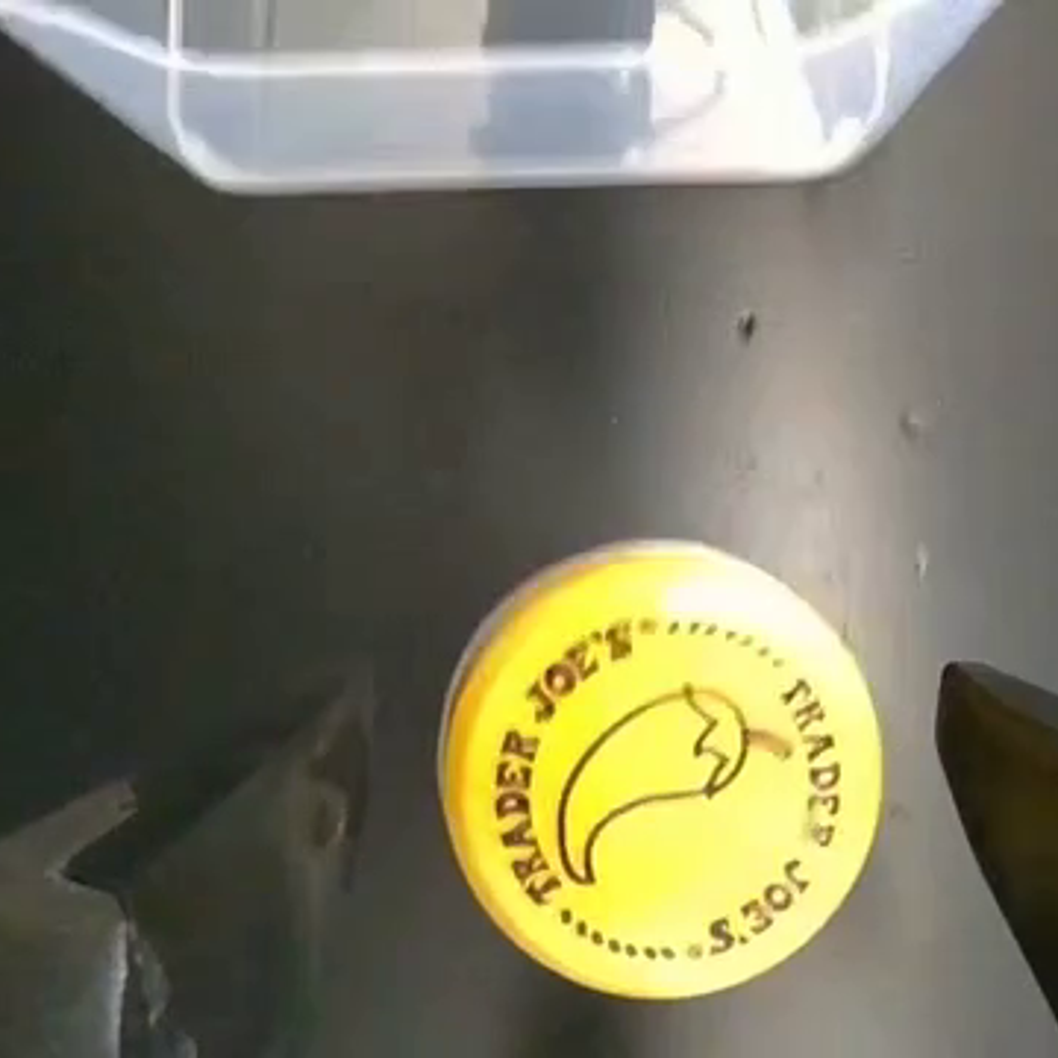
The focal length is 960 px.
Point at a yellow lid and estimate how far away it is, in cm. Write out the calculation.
Location: (662, 736)
Endpoints: (661, 545), (661, 997)
Span in pixels = 997 - 545 = 452 px
Physical span ≈ 5.0 cm
Distance = focal length × physical span / span in pixels = 960 × 5.0 / 452 = 10.6 cm
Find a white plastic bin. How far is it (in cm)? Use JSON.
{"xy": [298, 92], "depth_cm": 16.9}
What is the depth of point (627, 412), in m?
0.223
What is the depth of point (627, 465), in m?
0.222
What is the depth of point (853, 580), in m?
0.218
